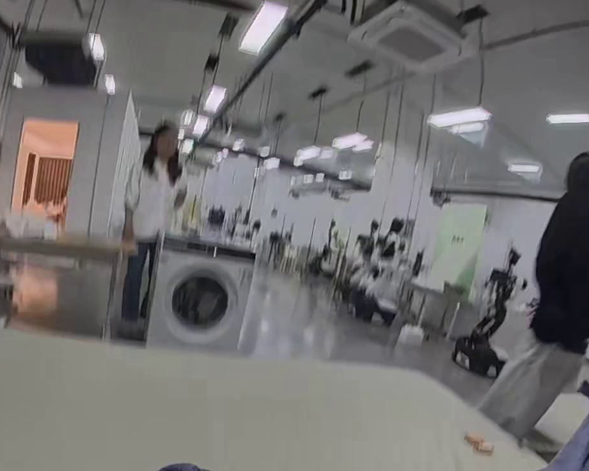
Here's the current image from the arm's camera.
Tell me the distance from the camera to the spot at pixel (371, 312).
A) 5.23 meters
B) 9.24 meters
A
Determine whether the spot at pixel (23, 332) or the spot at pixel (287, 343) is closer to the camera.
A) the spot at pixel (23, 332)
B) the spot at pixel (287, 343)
A
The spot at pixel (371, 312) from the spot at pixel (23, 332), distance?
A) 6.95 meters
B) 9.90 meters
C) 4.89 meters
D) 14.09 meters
C
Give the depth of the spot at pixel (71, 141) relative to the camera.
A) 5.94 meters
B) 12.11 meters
A
